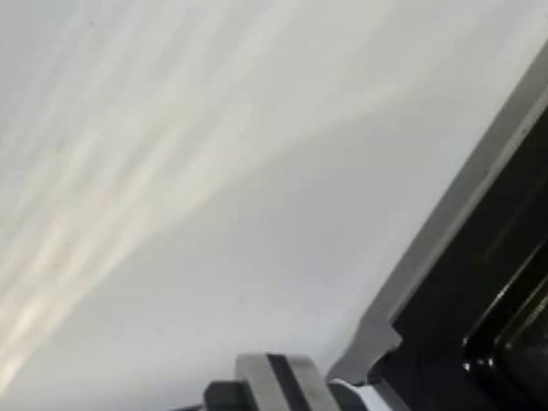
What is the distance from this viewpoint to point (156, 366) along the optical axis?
1.280 feet

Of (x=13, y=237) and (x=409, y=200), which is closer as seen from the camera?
(x=13, y=237)

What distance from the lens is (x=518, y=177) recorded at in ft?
1.336

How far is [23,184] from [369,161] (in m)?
0.154

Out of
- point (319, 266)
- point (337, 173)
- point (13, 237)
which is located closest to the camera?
point (13, 237)

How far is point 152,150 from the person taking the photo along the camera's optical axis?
0.303m

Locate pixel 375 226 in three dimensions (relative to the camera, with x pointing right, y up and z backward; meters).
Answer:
(0.043, -0.010, -0.417)

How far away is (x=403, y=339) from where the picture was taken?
1.476 feet

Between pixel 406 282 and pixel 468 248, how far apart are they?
3.7 cm

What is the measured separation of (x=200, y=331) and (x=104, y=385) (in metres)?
0.047

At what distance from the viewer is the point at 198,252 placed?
0.354 m

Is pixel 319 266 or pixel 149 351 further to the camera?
pixel 319 266

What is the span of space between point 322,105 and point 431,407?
0.570 ft

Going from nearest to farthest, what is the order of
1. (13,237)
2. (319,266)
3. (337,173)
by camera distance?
(13,237) < (337,173) < (319,266)

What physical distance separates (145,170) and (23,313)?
6.9cm

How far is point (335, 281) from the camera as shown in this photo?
429 millimetres

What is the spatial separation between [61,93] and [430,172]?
0.640 feet

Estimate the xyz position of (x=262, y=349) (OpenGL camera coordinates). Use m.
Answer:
(-0.006, -0.068, -0.431)

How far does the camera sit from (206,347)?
0.402m

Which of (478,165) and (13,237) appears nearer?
(13,237)

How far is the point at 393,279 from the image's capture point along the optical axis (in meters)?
0.452

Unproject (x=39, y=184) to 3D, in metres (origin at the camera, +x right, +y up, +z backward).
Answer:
(-0.074, 0.007, -0.282)

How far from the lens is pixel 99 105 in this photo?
277mm
